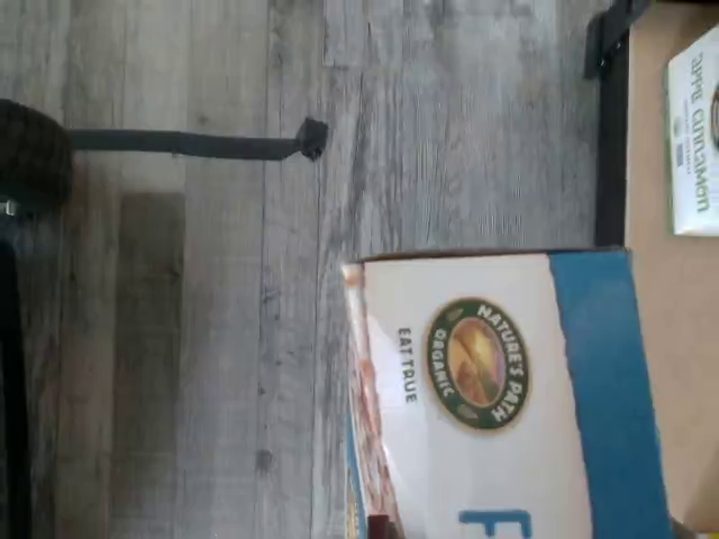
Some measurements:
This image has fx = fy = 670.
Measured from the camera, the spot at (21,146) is 0.450 metres away.
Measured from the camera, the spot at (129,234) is 0.577 metres away.
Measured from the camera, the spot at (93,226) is 0.578 metres away.
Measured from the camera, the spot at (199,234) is 0.576 metres away.
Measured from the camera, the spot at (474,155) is 0.578 metres away.
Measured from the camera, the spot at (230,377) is 0.568 metres away.
